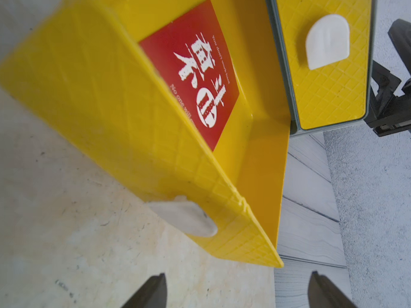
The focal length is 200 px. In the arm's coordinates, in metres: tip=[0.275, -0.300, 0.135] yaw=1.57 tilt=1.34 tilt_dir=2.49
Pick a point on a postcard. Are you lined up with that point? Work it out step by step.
Postcard: pixel (202, 78)
Going straight down, the gripper lands at: (64, 275)
Error right in the picture ≈ 0.020 m
Error up in the picture ≈ 0.152 m
Picture right, in the arm's axes = (cos(yaw), sin(yaw)) = (cos(1.57), sin(1.57)) = (0.001, 1.000)
Picture up, in the arm's axes = (-sin(yaw), cos(yaw)) = (-1.000, 0.001)
Move = error right × picture right + error up × picture up = 0.020 × (0.001, 1.000) + 0.152 × (-1.000, 0.001) = (-0.152, 0.020) m
New position = tip + move = (0.275, -0.300) + (-0.152, 0.020) = (0.123, -0.280) m
Length of the move = √((-0.152)² + 0.020²) = 0.153 m
Lined up (within 0.02 m)? 0.153 ≥ 0.02, so no
